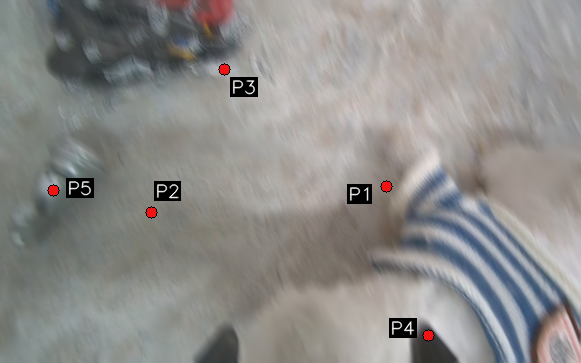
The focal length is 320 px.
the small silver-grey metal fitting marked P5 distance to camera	17.6 centimeters
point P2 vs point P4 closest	point P4
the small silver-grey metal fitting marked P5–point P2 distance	4.9 centimeters
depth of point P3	23.8 centimeters
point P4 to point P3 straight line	21.0 centimeters
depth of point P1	25.4 centimeters
